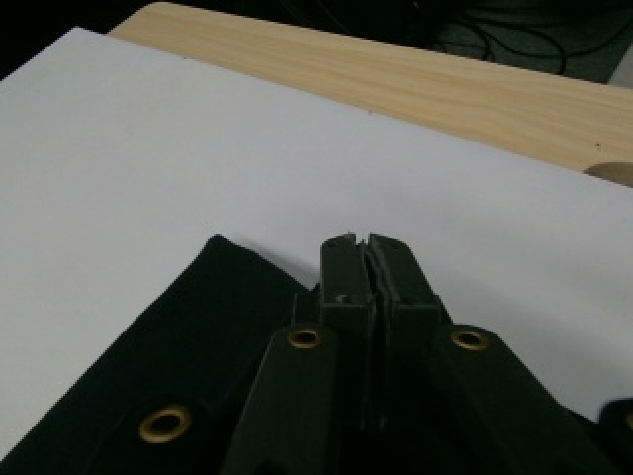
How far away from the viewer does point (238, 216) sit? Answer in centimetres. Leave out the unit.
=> 25.5
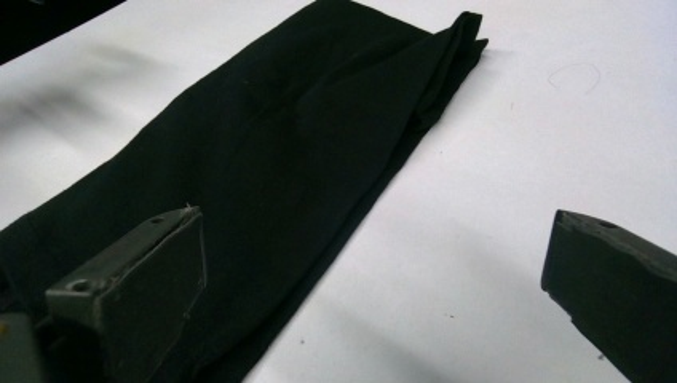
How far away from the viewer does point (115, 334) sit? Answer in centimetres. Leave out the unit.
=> 5.7
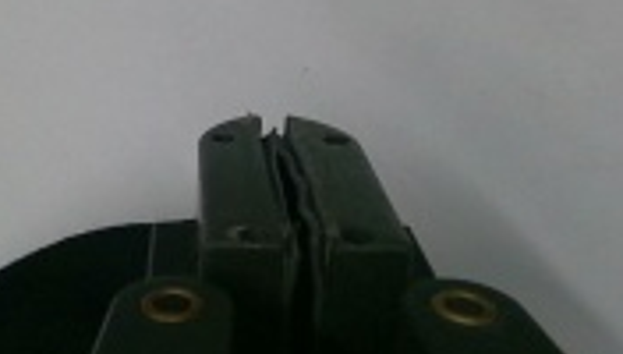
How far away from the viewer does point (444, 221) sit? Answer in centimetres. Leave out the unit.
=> 14.6
